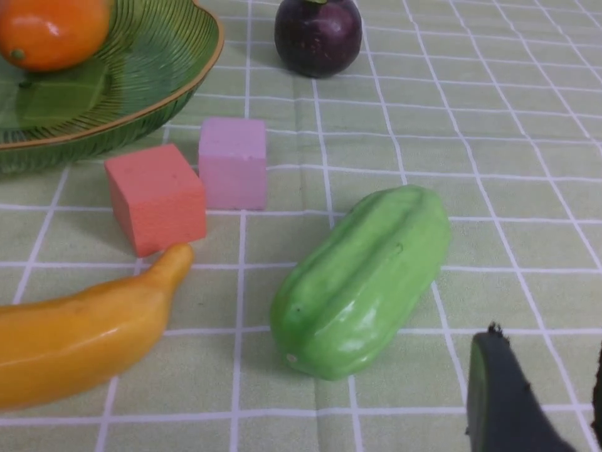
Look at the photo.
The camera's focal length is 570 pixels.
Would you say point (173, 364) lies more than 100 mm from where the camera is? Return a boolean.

true

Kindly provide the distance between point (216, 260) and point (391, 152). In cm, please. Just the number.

14.5

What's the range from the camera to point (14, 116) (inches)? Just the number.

14.3

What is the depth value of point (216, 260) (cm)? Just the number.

28.8

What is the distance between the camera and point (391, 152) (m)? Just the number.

0.369

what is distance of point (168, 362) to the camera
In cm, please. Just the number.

24.3

